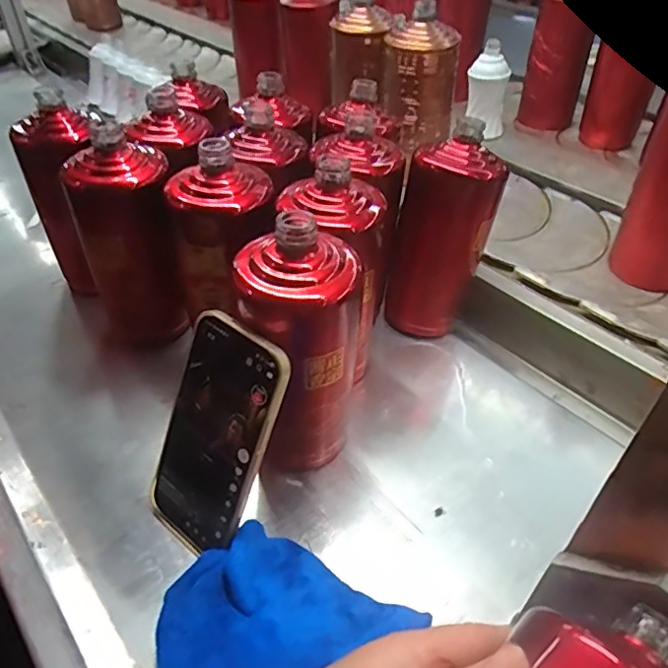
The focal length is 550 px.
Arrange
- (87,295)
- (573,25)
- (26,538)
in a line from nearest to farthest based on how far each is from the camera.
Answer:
(26,538) < (87,295) < (573,25)

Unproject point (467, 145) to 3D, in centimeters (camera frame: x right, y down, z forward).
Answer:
(11.2, -15.8, 46.2)

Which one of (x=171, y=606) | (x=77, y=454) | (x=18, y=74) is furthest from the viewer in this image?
(x=18, y=74)

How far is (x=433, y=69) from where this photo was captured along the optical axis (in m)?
0.604

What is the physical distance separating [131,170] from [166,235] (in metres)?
0.057

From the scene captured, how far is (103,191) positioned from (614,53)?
24.32 inches

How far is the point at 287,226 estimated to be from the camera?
33.3 centimetres

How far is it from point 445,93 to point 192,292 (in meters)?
0.379

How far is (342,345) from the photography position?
0.358m

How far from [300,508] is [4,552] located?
0.204 m

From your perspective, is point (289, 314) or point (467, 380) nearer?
point (289, 314)

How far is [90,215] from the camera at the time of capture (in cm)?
48.3

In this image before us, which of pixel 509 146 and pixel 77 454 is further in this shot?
pixel 509 146

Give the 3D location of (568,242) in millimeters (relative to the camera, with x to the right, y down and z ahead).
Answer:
(258, -100, 606)

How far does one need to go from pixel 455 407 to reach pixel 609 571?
0.233 metres

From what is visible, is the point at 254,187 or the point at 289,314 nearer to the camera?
the point at 289,314

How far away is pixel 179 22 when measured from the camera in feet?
4.319

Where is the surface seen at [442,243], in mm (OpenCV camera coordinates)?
(97, -81, 493)

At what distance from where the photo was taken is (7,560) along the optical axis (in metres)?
0.373

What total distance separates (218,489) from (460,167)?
0.322 m

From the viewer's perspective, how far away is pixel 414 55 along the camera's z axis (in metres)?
0.594

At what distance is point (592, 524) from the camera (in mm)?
268

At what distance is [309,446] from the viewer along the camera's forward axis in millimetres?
418
